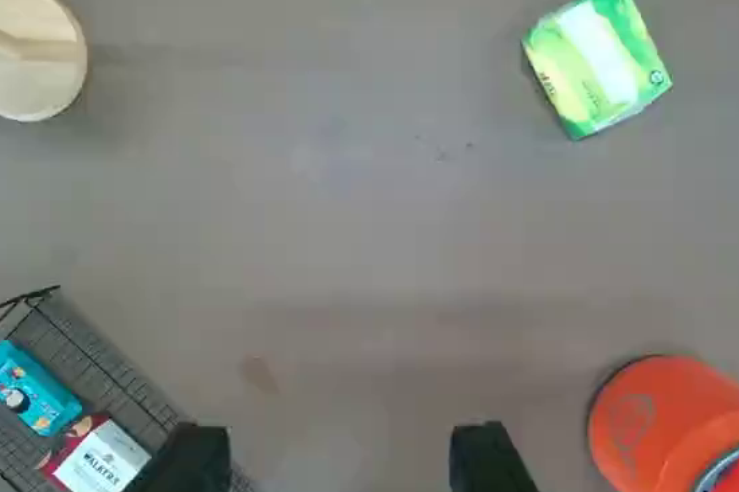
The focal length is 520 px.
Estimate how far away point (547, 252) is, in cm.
61.4
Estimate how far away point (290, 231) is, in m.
0.620
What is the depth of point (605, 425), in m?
0.592
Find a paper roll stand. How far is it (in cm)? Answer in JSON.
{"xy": [18, 35], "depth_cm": 58.9}
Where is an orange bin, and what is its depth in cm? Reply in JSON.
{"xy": [675, 432], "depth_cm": 48.4}
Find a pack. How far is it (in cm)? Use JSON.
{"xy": [595, 58], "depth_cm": 52.4}
